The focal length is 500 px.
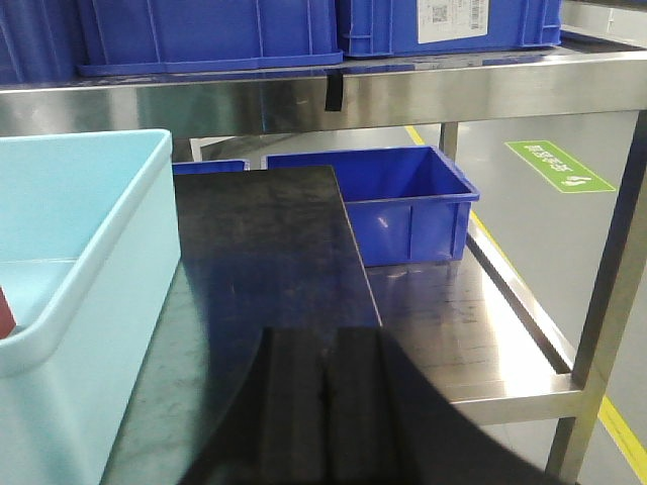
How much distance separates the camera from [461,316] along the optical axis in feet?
3.276

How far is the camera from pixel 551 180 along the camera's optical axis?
7.260 ft

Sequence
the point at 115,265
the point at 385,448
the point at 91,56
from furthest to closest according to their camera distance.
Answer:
the point at 91,56
the point at 115,265
the point at 385,448

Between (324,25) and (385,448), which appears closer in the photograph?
(385,448)

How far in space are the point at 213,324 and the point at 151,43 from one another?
1.588 ft

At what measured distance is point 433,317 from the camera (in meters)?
1.003

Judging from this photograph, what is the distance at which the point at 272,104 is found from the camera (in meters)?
0.530

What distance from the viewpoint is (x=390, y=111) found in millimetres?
545

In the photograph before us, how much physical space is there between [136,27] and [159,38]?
1.18 inches

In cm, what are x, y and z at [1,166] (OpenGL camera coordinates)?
(-23.4, 4.3, -36.5)

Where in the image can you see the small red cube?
(5, 312)

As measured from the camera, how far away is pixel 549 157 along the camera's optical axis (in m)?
2.471

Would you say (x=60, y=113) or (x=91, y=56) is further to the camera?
(x=91, y=56)

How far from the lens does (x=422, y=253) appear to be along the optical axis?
3.749ft

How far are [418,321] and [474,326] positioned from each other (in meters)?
0.107

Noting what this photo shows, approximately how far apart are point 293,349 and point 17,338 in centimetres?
11.9

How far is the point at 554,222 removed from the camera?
75.23 inches

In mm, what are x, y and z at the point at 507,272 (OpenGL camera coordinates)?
(401, -102, -1087)
